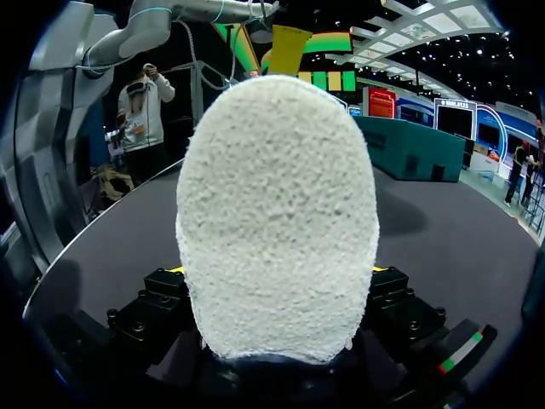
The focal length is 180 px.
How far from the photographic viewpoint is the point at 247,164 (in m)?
0.047

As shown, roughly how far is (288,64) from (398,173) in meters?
0.373

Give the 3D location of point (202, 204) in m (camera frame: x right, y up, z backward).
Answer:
(-0.022, -0.002, -0.050)

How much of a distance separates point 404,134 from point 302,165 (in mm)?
405

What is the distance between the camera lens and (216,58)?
3.810 m

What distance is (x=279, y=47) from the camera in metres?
0.089

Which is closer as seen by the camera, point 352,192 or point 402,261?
point 352,192

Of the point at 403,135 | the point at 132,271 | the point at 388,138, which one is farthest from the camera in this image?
the point at 388,138

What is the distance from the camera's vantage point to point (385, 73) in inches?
197.84

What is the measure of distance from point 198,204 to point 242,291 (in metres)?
0.029

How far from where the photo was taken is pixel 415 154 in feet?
1.057

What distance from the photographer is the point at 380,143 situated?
41.9 cm

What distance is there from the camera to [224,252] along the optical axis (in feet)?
0.159

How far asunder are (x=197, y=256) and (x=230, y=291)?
0.049 feet

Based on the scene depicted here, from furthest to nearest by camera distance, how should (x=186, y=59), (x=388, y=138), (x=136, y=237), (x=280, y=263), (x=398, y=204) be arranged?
(x=186, y=59) → (x=388, y=138) → (x=398, y=204) → (x=136, y=237) → (x=280, y=263)

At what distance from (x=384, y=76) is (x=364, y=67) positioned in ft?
3.115

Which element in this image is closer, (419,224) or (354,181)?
(354,181)

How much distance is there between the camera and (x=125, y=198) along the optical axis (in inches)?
11.68

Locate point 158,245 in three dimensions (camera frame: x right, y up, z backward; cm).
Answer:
(-13.5, -5.7, -17.0)

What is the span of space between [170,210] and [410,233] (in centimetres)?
34.1

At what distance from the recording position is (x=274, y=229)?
0.155ft

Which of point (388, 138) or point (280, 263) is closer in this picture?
point (280, 263)

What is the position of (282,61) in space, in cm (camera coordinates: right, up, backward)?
(0.4, 9.5, -10.2)
